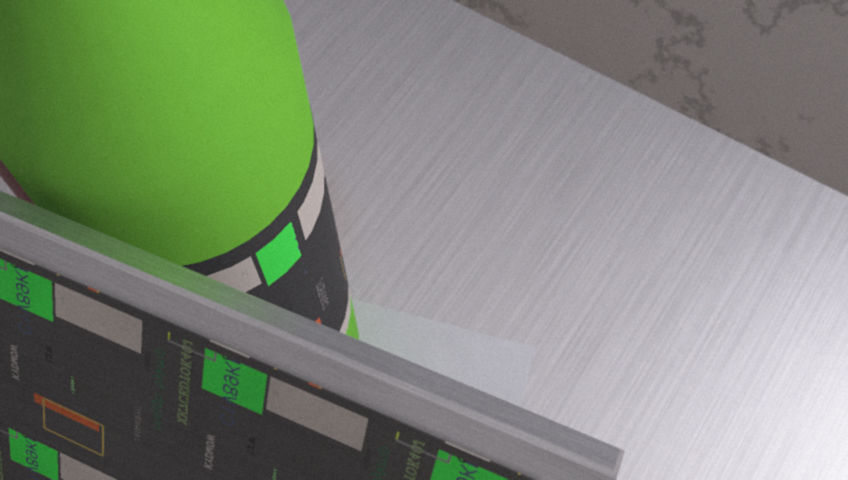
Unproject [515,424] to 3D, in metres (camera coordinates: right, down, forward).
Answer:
(0.017, 0.034, 0.176)

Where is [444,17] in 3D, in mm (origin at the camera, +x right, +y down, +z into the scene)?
(10, -109, 468)

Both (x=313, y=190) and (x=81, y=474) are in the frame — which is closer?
(x=81, y=474)

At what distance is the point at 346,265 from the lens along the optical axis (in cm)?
40.5

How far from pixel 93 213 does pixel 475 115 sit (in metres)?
0.251

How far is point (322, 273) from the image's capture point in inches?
11.55

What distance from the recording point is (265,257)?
0.253m

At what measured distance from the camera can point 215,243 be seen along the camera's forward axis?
0.768ft

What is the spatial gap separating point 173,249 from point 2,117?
0.049 metres

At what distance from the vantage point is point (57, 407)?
0.222 meters

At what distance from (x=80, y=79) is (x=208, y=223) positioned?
0.049 m

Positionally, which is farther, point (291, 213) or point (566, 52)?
point (566, 52)

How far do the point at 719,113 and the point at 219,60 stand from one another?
0.584m

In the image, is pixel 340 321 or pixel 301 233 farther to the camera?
pixel 340 321

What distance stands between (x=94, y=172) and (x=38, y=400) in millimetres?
59

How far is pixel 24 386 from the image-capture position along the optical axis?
222 millimetres

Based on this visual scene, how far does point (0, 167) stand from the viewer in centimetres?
37.1

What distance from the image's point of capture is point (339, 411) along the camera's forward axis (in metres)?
0.188

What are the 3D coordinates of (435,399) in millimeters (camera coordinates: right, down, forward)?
(2, 30, 178)

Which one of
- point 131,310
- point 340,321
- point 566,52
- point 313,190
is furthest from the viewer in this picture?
point 566,52

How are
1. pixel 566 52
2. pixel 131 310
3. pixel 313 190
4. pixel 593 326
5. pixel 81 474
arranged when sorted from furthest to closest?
pixel 566 52 > pixel 593 326 > pixel 313 190 > pixel 81 474 > pixel 131 310

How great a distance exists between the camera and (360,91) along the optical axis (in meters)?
0.448

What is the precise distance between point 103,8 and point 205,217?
0.058 m
